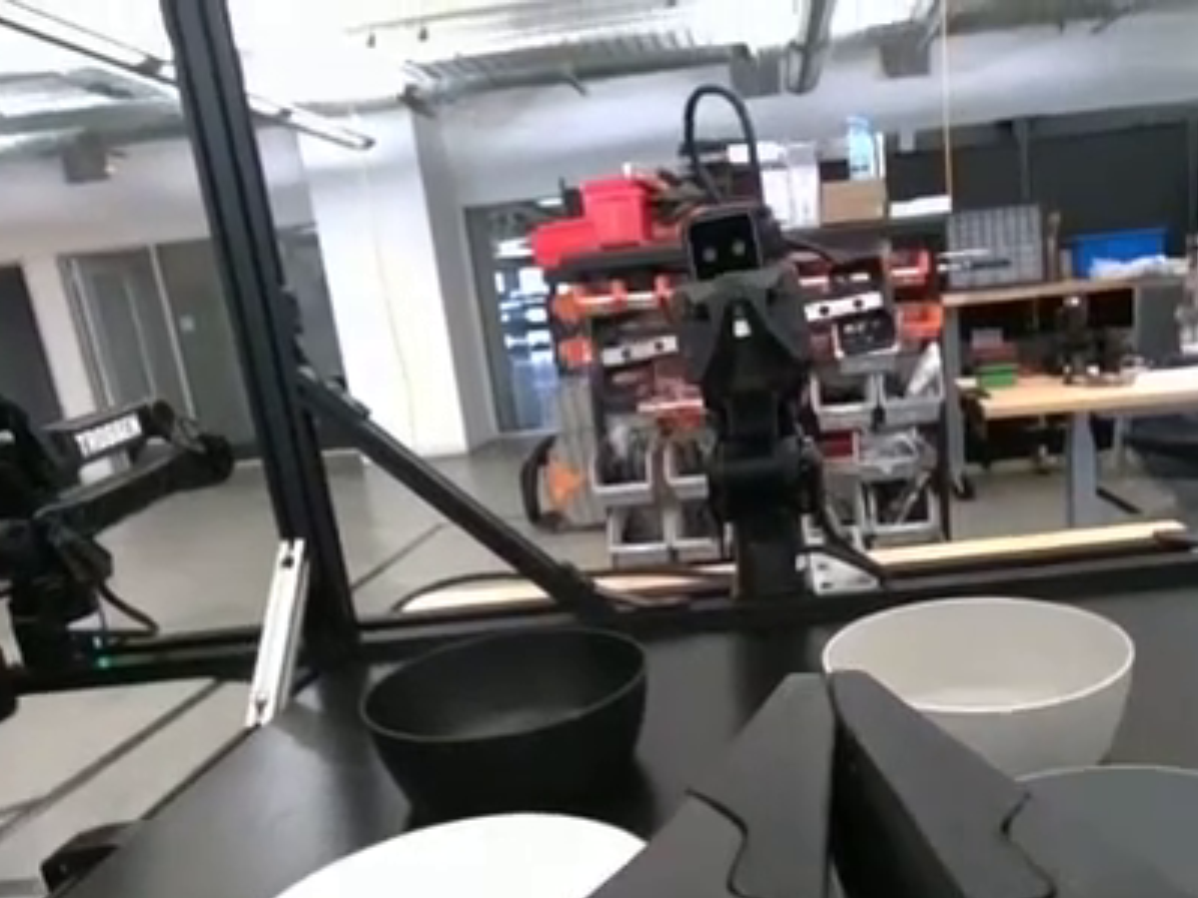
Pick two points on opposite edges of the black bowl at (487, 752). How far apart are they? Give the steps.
Real size ~ 13.6 cm
Edge pixels: (374, 734), (641, 713)
Apparent size = sqrt((641 - 374)**2 + (734 - 713)**2) = 268 px
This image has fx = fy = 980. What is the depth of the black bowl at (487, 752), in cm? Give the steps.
Distance = focal length * real size / apparent size = 980 * 13.6 / 268 = 49.7 cm
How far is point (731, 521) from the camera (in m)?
0.767
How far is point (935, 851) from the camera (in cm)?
6.6
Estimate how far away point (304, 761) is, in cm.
60.9
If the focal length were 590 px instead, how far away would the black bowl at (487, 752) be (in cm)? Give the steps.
Distance = focal length * real size / apparent size = 590 * 13.6 / 268 = 29.9 cm
